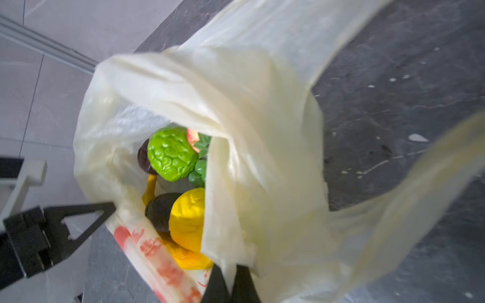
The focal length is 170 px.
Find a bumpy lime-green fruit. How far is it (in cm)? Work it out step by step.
Position in the image: (172, 156)
Edge pixels: (160, 129), (183, 177)
Span in pixels = sqrt((183 - 160)^2 + (177 - 129)^2) = 53 px
True span: about 6.6 cm
Depth = focal length * true span / span in pixels = 170 * 6.6 / 53 = 21.2 cm
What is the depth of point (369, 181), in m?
0.14
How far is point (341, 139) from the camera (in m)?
0.15
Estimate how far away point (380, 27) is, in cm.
14.7
